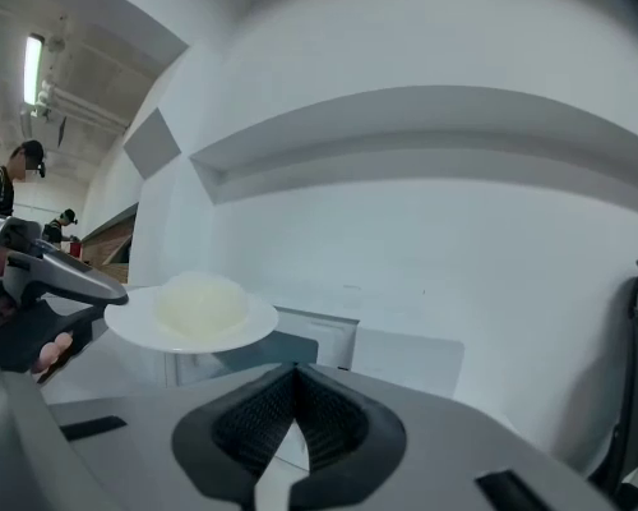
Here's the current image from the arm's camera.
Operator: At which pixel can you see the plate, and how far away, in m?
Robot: column 137, row 321, 0.10 meters
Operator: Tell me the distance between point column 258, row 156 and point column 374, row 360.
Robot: Looks like 0.72 meters.
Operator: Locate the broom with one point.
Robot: There isn't a broom in this view.
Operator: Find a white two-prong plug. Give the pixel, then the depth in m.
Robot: I can't tell, because I don't see any white two-prong plug.
